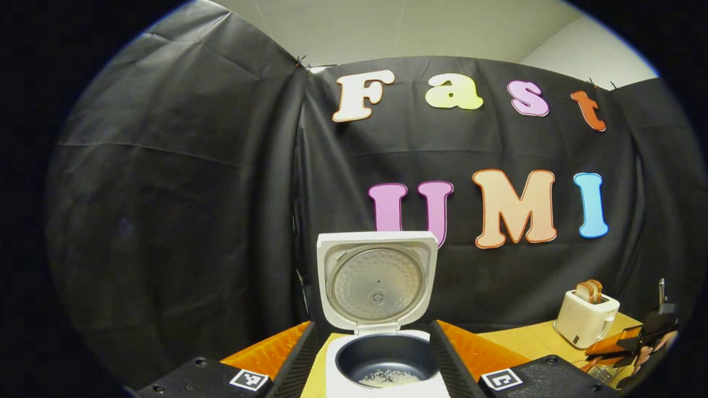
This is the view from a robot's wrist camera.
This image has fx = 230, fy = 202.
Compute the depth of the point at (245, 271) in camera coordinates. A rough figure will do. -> The scene depth at the point at (245, 271) is 57 cm.
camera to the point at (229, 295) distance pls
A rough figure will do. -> Looking through the camera, the point at (229, 295) is about 48 cm away.
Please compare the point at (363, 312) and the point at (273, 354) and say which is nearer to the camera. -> For the point at (363, 312) versus the point at (273, 354), closer to the camera is the point at (273, 354).
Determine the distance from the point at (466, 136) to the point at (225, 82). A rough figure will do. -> The Euclidean distance from the point at (466, 136) to the point at (225, 82) measures 88 cm.
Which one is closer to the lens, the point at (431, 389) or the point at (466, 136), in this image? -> Of the point at (431, 389) and the point at (466, 136), nearest the camera position is the point at (431, 389).
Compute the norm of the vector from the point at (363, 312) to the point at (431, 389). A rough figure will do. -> Straight-line distance, the point at (363, 312) to the point at (431, 389): 23 cm.
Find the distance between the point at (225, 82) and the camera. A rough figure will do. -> The point at (225, 82) is at a depth of 52 cm.
